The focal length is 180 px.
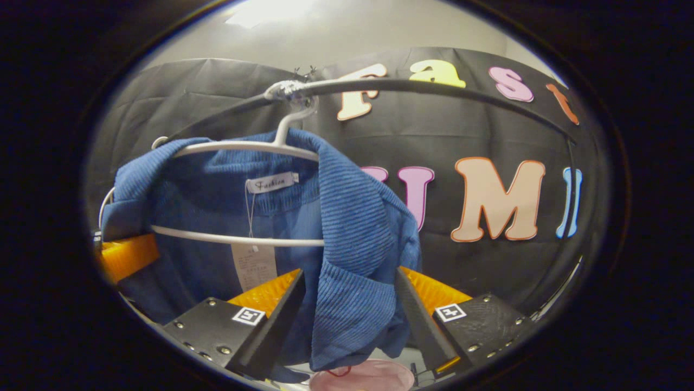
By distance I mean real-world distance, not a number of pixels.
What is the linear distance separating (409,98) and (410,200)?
1.440ft

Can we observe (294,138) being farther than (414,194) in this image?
No

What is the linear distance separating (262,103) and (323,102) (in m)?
0.708

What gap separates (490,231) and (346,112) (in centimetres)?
75.8

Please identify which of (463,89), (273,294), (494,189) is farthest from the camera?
(494,189)

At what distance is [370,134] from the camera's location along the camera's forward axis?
60.8 cm

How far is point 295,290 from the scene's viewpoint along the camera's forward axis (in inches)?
4.22

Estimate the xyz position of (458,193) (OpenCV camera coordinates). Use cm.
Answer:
(34.6, -2.2, 46.3)

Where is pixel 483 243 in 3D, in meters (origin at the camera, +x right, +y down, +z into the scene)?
(0.452, 0.164, 0.430)

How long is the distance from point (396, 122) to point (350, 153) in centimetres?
22.5

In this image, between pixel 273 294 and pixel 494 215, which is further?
pixel 494 215

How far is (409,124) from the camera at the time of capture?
528 mm

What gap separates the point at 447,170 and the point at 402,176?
155 mm

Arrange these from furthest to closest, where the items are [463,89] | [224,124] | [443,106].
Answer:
[224,124] → [443,106] → [463,89]

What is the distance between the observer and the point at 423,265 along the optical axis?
536mm

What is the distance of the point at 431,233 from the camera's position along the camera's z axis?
523 mm

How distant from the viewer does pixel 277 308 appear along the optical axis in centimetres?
7.4

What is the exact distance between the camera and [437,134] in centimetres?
47.9

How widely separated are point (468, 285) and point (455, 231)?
0.851 feet

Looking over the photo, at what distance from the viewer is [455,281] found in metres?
0.471

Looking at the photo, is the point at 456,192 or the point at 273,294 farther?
the point at 456,192

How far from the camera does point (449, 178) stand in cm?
47.4

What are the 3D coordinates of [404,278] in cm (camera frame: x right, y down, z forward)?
(4.5, 7.1, 12.0)
